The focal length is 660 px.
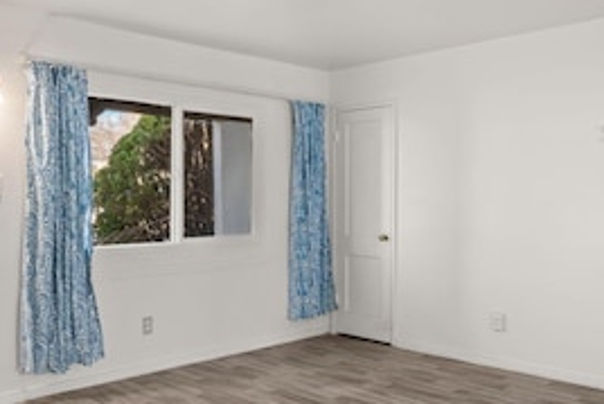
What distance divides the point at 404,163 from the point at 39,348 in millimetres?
3442

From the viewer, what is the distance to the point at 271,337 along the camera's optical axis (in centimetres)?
607

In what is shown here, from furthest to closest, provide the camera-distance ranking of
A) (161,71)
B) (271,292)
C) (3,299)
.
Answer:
1. (271,292)
2. (161,71)
3. (3,299)

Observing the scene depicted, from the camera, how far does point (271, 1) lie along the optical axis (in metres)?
4.24

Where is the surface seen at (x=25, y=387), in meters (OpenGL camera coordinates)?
(-1.87, -1.24, -4.33)

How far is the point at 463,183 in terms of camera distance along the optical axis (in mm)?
5617

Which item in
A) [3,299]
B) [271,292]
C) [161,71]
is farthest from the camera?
[271,292]

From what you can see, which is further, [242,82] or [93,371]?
[242,82]

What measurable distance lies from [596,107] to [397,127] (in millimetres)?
1730

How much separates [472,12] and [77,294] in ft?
11.0

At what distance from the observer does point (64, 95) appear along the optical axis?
14.6 feet

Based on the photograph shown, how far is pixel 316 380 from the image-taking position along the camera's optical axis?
4952 millimetres

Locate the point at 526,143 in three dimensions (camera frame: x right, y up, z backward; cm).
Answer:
(173, 46, -524)

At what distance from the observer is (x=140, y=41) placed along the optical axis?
5.00 meters

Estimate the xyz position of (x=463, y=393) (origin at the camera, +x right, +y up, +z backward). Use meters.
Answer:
(1.11, -1.33, -4.65)

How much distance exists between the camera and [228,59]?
5.66 m

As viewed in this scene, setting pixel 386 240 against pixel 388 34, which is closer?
pixel 388 34

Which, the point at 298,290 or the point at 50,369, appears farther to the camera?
the point at 298,290

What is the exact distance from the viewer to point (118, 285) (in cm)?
491

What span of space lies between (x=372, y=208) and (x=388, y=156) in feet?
1.74

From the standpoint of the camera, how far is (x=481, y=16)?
474 cm

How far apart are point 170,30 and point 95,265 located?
6.03 feet

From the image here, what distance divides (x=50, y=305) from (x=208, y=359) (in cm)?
158
